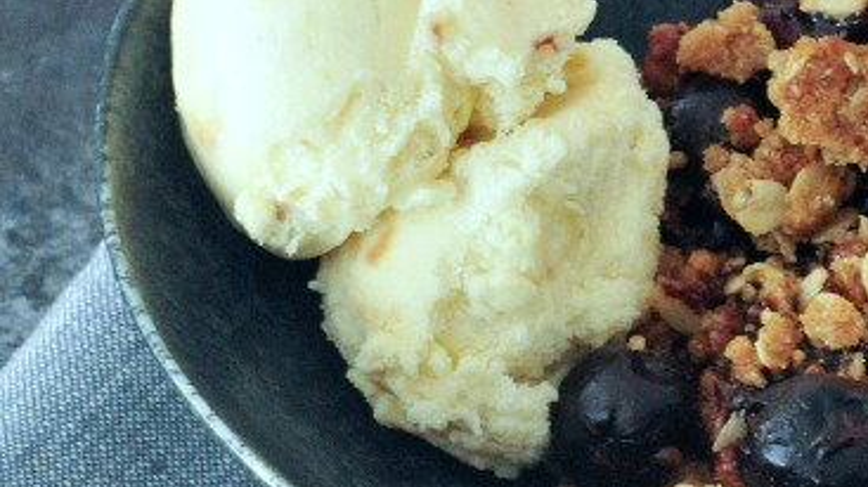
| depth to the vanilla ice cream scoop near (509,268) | 0.450 metres |
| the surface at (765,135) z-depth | 0.469 metres |
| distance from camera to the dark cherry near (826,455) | 0.430 metres |
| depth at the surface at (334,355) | 0.462 metres |
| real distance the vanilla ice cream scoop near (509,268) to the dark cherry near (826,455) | 0.048 metres |
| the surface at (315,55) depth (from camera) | 0.449 metres |
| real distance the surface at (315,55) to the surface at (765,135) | 0.062 metres |
